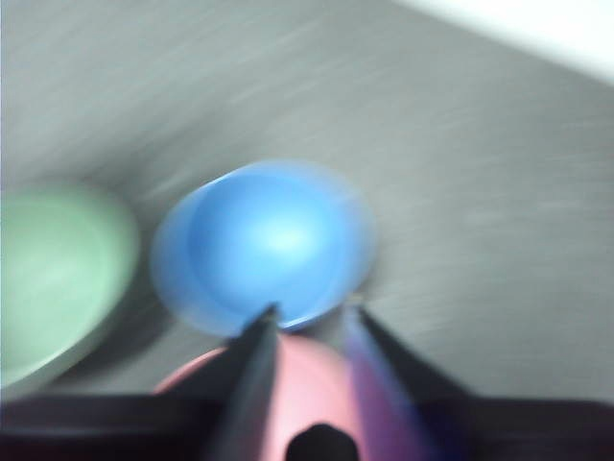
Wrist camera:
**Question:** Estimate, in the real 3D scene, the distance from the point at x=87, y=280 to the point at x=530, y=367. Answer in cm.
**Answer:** 38.7

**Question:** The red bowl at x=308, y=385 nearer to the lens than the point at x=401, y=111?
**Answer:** Yes

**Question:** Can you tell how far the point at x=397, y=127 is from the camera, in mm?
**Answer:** 531

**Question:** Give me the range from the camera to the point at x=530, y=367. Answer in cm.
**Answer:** 37.0

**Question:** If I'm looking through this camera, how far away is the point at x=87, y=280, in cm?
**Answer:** 37.9

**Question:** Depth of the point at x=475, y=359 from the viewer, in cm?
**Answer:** 37.0

